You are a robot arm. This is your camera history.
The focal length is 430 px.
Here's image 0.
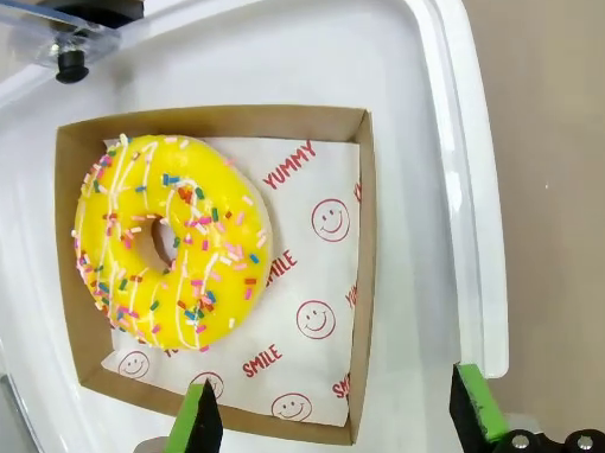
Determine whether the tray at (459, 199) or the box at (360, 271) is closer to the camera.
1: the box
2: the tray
2
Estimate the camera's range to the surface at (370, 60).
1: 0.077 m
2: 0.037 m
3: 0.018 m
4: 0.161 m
4
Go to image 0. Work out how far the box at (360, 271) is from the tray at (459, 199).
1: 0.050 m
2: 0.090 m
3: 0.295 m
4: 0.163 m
1
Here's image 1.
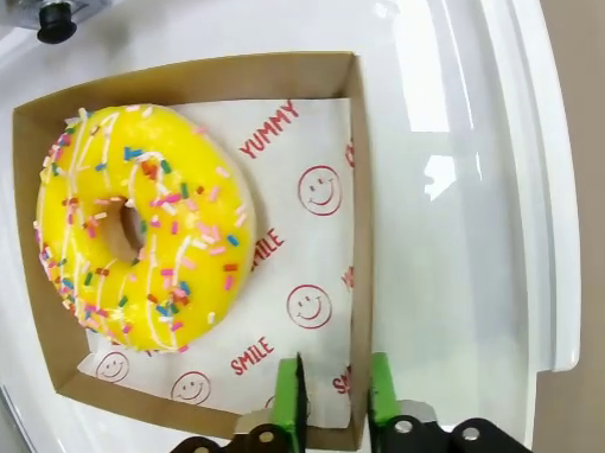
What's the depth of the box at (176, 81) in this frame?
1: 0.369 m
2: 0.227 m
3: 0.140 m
3
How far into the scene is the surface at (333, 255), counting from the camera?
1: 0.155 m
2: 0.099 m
1
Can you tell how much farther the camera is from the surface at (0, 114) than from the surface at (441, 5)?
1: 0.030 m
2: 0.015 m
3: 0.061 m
3
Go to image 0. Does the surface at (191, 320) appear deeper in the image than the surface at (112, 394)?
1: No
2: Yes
1
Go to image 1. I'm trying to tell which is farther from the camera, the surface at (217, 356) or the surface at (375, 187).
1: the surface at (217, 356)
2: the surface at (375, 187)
1
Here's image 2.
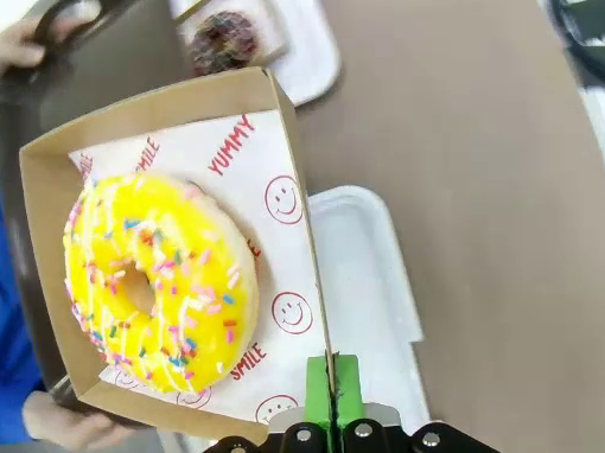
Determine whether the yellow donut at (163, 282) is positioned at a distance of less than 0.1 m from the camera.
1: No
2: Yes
1
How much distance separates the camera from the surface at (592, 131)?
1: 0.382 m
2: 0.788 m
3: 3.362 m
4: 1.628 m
1
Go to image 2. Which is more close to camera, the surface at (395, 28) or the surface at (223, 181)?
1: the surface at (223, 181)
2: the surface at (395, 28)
1
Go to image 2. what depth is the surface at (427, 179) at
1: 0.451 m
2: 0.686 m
1
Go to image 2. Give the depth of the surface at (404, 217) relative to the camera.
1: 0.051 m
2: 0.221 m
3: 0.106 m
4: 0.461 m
4
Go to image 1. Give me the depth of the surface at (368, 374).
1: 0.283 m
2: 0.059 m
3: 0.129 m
3
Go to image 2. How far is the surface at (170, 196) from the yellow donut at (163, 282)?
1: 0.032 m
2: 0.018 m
1
